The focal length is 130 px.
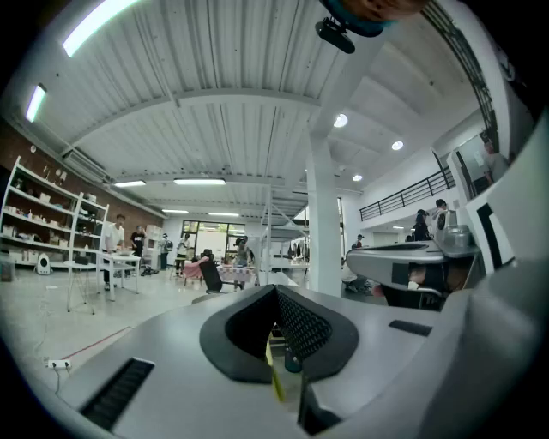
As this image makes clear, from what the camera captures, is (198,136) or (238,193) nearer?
(198,136)

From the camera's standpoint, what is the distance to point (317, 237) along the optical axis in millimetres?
1146

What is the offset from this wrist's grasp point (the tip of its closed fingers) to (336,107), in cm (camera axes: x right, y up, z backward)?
(67.2, 125.3, -92.4)

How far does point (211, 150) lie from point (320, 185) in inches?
81.51

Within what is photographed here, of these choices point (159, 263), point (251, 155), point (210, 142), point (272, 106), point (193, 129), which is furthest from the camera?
point (159, 263)

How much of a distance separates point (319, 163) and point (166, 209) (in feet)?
17.933

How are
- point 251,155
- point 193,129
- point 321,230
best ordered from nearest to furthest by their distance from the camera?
point 321,230, point 193,129, point 251,155

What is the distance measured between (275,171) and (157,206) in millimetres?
4938

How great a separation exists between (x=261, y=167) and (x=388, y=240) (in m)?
7.103

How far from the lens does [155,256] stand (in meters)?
3.985

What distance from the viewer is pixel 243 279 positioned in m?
2.519

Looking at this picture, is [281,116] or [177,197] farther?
[177,197]

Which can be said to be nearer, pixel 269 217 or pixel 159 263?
pixel 269 217

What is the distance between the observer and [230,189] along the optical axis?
142.92 inches

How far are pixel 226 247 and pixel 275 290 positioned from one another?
4895mm

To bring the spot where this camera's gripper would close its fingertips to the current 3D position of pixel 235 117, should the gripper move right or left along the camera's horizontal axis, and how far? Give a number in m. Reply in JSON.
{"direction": "left", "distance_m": 0.530}

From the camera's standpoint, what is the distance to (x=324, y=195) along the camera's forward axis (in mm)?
1242

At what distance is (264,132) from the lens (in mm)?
1764

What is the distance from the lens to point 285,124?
63.19 inches

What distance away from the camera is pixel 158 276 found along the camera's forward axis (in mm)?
3266

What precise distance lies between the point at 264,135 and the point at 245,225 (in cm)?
355.9

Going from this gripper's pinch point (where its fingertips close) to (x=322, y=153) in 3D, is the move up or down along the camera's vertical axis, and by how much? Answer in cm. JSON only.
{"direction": "up", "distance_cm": 83.5}

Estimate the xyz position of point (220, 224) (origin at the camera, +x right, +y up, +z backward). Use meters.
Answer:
(-2.002, -0.158, -4.716)

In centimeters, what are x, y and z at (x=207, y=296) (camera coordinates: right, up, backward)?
(-43.3, -50.5, -73.0)

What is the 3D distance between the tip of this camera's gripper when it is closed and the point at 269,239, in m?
1.222

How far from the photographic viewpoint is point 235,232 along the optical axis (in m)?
4.728

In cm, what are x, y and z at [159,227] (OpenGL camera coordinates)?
(-460.1, -31.0, -430.3)
